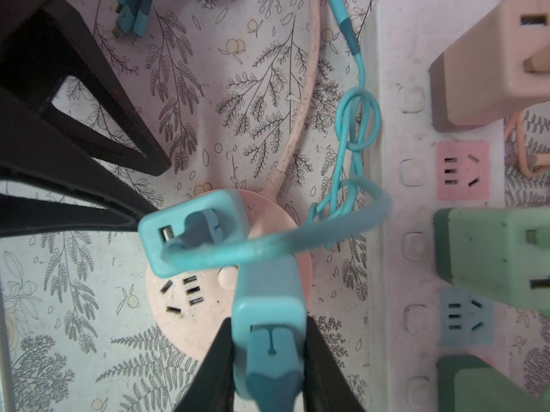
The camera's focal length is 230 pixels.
Between point <515, 285> and point <419, 201>, the more distant from the lens is point <419, 201>.
Between point <497, 356> and point <457, 245>, the more distant from the lens is point <497, 356>.
The picture puts point <396, 245> at a depth of 14.4 cm.
